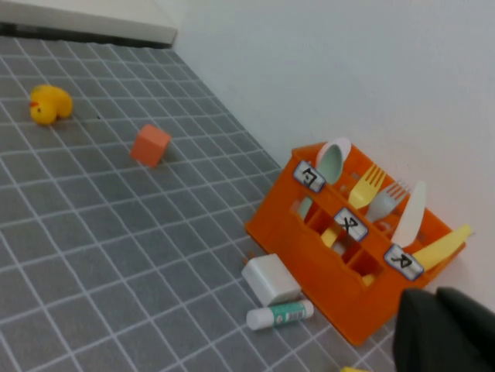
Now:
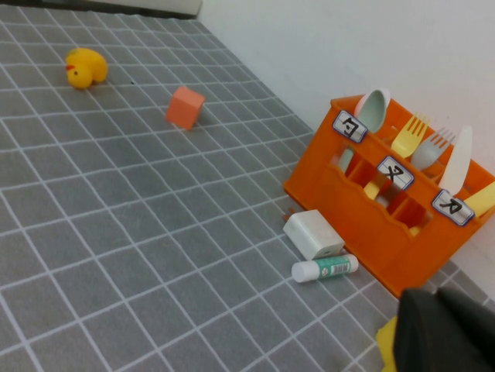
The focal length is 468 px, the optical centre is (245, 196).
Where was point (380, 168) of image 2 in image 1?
[336, 219]
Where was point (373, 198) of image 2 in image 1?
[329, 245]
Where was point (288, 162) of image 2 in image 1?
[252, 200]
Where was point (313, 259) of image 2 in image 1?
[269, 305]
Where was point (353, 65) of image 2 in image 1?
[319, 107]
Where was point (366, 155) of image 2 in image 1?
[323, 205]
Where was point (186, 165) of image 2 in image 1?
[148, 205]
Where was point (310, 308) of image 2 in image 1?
[262, 356]
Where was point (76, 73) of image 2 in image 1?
[39, 110]
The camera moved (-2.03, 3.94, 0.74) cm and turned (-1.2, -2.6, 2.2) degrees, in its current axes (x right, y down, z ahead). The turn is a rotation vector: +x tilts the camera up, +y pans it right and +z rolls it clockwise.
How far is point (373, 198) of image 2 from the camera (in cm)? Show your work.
Match in image 1: (329, 245)
Lens distortion: small
With the camera's turn undone = (329, 245) rotated by (1.2, 2.6, -2.2) degrees = (353, 232)
Shift in y = 232 − 198 = 34 px
Pixels from centre = 232 − 196 = 36 px
Depth = (focal length × move down − pixels from centre × move ahead) ÷ shift = (468 × 3.94 − 36 × 0.74) ÷ 34 = (1843.92 − 26.64) ÷ 34 = 1817.28 ÷ 34 = 53.4 cm
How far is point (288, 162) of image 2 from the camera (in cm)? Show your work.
Match in image 1: (252, 200)
Lens distortion: small
With the camera's turn undone = (252, 200) rotated by (1.2, 2.6, -2.2) degrees = (273, 190)
Shift in y = 190 − 162 = 28 px
Pixels from centre = 190 − 196 = -6 px
Depth = (focal length × move down − pixels from centre × move ahead) ÷ shift = (468 × 3.94 − (-6) × 0.74) ÷ 28 = (1843.92 − (-4.44)) ÷ 28 = 1848.36 ÷ 28 = 66.0 cm
